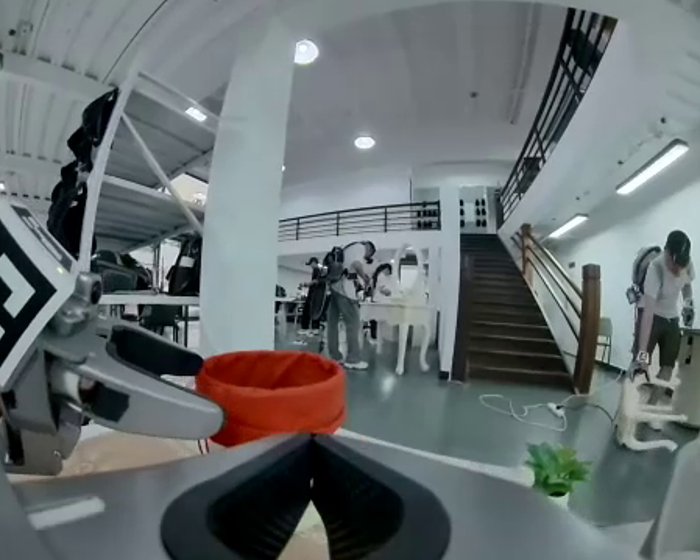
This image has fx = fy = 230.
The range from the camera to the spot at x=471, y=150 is 5946 millimetres.
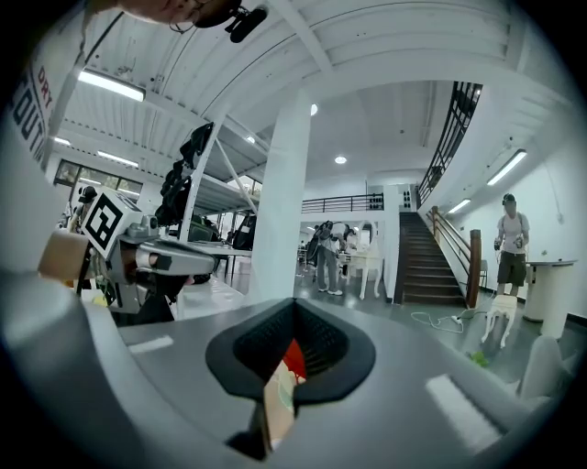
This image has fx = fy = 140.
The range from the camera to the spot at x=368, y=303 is 1972 millimetres.
